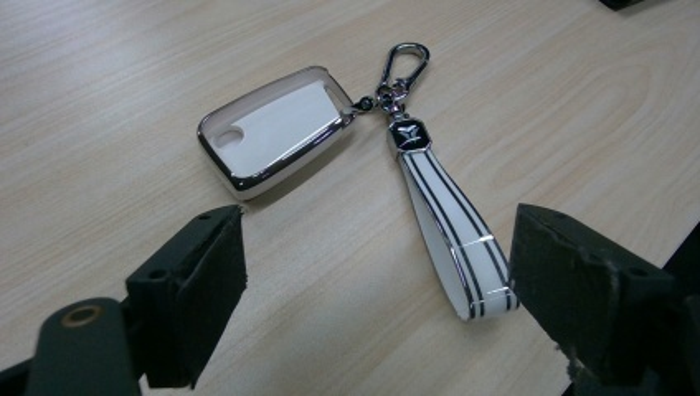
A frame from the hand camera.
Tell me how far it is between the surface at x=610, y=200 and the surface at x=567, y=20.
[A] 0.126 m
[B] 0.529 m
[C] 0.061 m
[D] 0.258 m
A

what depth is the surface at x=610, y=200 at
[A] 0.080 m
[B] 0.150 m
B

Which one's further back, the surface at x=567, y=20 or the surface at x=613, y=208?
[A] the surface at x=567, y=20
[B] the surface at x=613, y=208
A

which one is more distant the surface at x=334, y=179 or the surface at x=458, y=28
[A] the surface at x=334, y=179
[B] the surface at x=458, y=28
B

